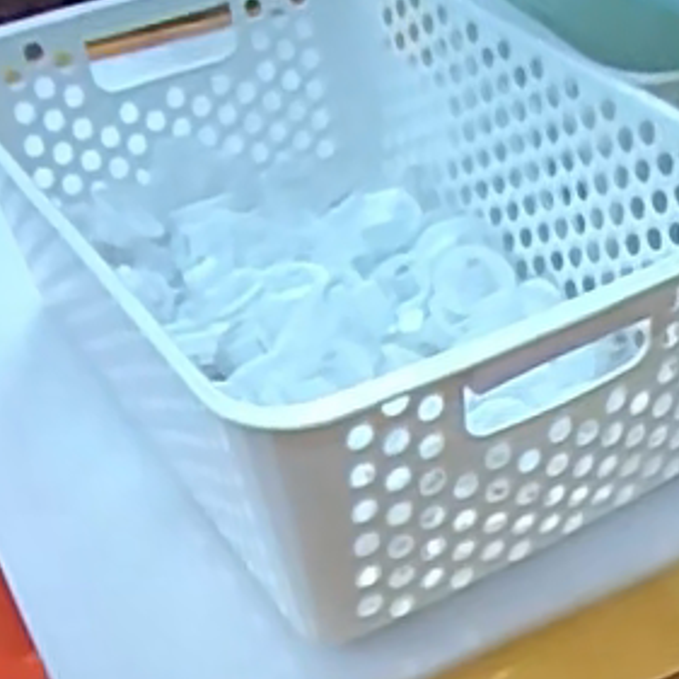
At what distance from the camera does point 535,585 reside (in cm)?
45.6

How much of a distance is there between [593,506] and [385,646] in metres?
0.086

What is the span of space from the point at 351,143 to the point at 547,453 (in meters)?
0.274

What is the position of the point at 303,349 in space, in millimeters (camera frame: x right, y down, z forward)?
(-14, 4, 522)

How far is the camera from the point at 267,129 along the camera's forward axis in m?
0.638

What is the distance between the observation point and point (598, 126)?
0.513 meters

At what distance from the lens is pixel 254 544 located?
43.8cm

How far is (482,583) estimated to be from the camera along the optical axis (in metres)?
0.445

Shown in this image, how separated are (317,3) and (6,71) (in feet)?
0.481

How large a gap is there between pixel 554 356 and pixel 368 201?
22.3cm

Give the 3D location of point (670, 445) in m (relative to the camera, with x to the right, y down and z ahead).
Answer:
(0.116, 0.037, 0.463)

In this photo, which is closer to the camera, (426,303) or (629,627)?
(629,627)

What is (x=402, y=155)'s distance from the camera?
0.630 m

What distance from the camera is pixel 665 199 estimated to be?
48.8 cm

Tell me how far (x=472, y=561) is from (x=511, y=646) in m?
0.031

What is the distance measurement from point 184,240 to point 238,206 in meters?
0.031

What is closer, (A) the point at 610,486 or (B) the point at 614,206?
(A) the point at 610,486

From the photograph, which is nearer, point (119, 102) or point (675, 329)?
point (675, 329)

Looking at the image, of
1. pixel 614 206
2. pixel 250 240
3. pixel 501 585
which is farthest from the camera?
pixel 250 240

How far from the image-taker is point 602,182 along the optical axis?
0.517 m

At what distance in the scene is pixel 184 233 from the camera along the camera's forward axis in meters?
0.573

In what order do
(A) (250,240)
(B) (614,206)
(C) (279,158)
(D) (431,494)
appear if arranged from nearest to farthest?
(D) (431,494) < (B) (614,206) < (A) (250,240) < (C) (279,158)

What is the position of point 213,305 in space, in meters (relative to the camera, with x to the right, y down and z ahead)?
(-0.050, -0.013, 0.543)
